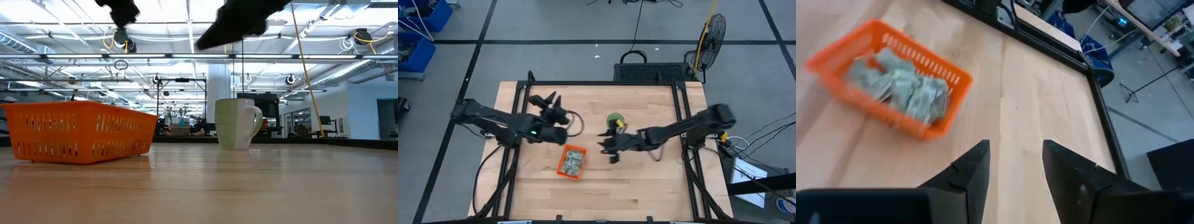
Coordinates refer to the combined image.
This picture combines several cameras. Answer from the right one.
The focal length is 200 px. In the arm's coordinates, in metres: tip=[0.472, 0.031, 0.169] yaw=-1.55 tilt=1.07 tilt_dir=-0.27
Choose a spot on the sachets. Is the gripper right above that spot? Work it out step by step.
Sachets: pixel (898, 84)
Spot straight below the gripper: (934, 208)
Error right in the image ≈ -0.080 m
Error up in the image ≈ 0.125 m
Image right, in the arm's axes = (cos(yaw), sin(yaw)) = (cos(-1.55), sin(-1.55)) = (0.021, -1.000)
Image up, in the arm's axes = (-sin(yaw), cos(yaw)) = (1.000, 0.021)
Move = error right * image right + error up * image up = -0.080 * (0.021, -1.000) + 0.125 * (1.000, 0.021) = (0.123, 0.083) m
New position = tip + move = (0.472, 0.031) + (0.123, 0.083) = (0.595, 0.114) m
Length of the move = sqrt(0.123^2 + 0.083^2) = 0.148 m
Lined up (within 0.02 m)? 0.148 >= 0.02, so no
